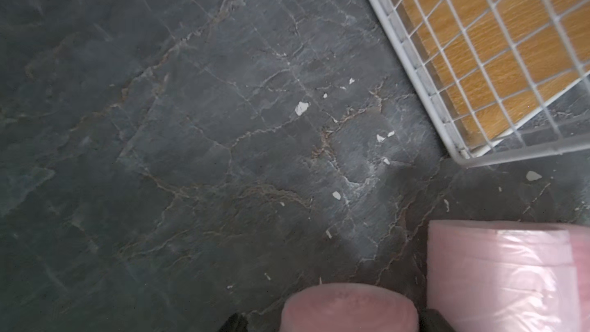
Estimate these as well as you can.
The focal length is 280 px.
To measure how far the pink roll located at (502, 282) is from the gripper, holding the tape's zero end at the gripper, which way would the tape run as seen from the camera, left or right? Right.
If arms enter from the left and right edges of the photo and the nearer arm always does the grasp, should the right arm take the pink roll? Yes.
